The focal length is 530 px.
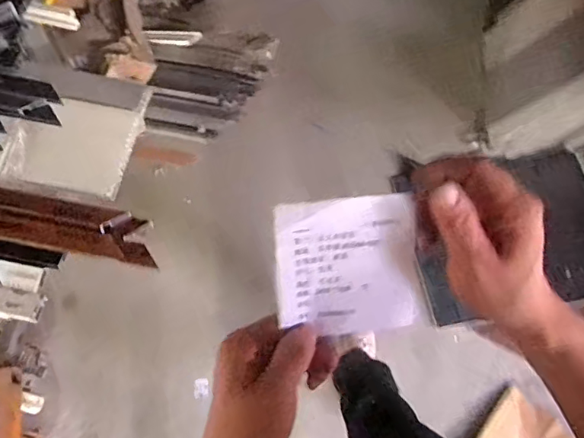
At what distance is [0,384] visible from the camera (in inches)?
47.94

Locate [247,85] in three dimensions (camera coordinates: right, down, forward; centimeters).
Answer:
(-14.7, -44.0, 174.7)

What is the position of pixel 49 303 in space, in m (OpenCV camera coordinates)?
(-0.703, 0.245, 1.539)

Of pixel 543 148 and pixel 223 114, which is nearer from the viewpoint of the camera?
pixel 223 114

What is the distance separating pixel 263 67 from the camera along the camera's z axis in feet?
5.489

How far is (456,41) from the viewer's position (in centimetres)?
216.2

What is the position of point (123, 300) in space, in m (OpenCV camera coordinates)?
(-0.507, 0.245, 1.600)

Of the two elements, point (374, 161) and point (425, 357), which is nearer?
point (425, 357)

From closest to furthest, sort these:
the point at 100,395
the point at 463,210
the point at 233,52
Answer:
1. the point at 463,210
2. the point at 100,395
3. the point at 233,52

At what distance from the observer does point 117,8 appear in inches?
58.11

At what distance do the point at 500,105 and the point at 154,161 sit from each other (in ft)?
4.072

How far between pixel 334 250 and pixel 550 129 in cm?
177.9

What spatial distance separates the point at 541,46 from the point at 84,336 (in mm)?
1710

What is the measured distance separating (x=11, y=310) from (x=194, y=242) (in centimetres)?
73.4

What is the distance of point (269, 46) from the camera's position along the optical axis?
174.2cm

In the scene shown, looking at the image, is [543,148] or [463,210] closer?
[463,210]

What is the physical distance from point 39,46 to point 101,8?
0.383 m

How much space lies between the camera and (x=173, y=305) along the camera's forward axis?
165.1cm

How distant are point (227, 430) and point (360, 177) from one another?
1.379 meters

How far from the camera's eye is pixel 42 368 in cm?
143.2

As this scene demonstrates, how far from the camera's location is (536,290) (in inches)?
15.19

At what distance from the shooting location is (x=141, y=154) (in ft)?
5.163

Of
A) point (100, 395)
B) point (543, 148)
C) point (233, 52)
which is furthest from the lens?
point (543, 148)
